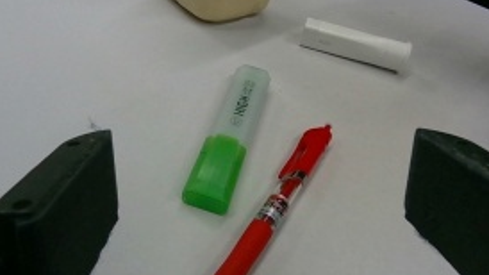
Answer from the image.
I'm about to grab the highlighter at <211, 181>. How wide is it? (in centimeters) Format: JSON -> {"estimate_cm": 2.2}
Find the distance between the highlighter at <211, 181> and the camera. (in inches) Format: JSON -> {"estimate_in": 7.6}
